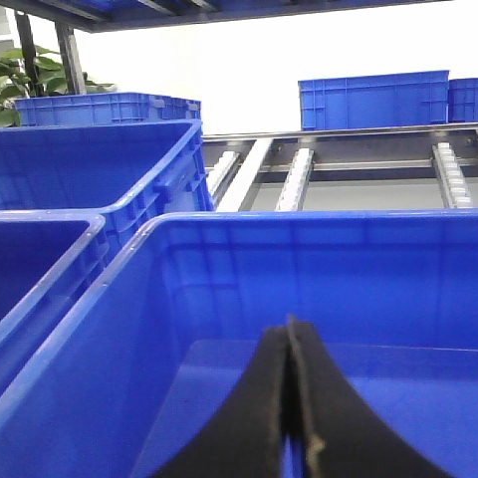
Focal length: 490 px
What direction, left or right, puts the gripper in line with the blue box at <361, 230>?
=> right
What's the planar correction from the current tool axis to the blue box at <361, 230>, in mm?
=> right by 72 mm and down by 93 mm
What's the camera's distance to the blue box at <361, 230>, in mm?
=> 459 mm
